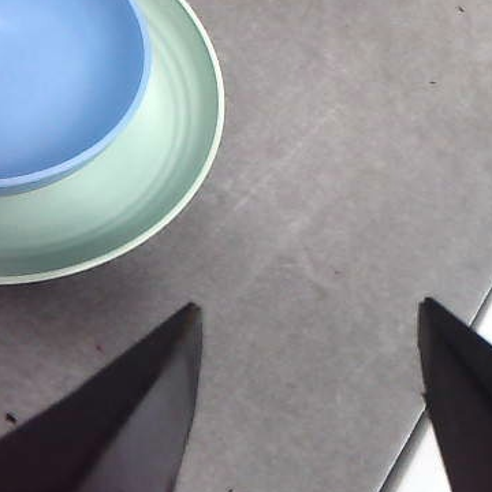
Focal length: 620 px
How far must the arm move sideways so the gripper is aligned with the green plate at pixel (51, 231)? Reply in plain English.
Answer: Something like 0.115 meters to the left.
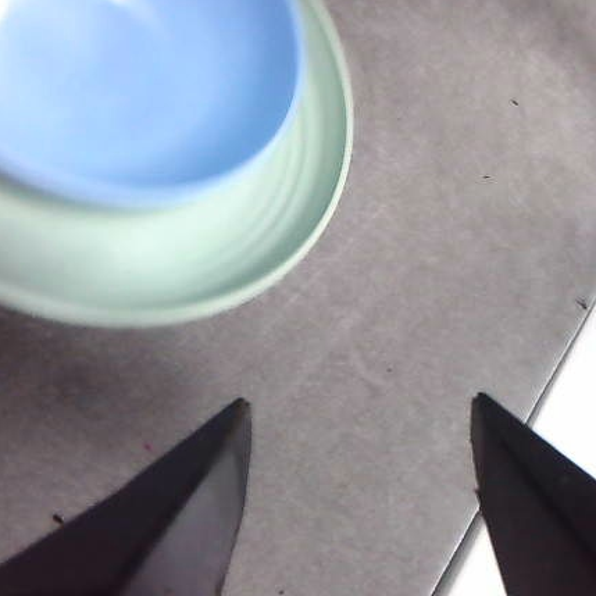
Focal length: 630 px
How far must the arm move sideways so the gripper is aligned with the blue bowl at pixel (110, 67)? Reply in plain English.
Answer: Something like 0.105 meters to the left.
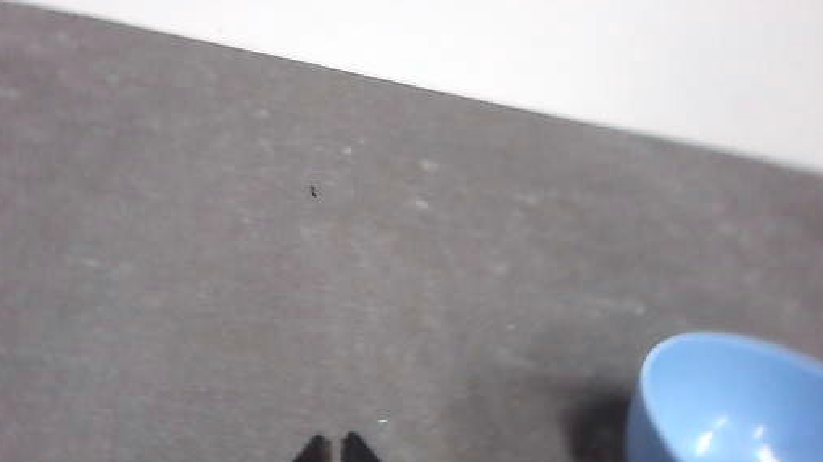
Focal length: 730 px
How far must the arm move sideways so the gripper is aligned with the blue bowl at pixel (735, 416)? Reply in plain English.
Answer: Something like 0.177 meters to the right.
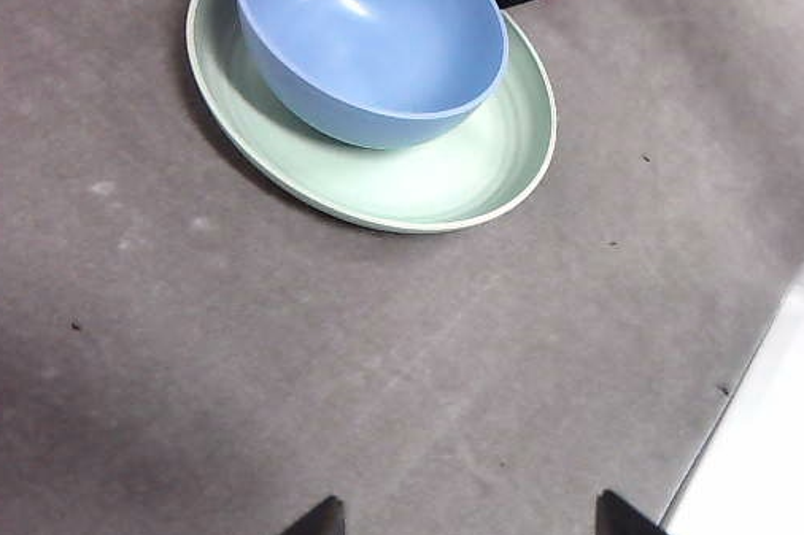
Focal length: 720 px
How far must the arm move sideways so the gripper is aligned with the blue bowl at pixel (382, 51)? Reply in plain English.
Answer: Something like 0.053 meters to the left.
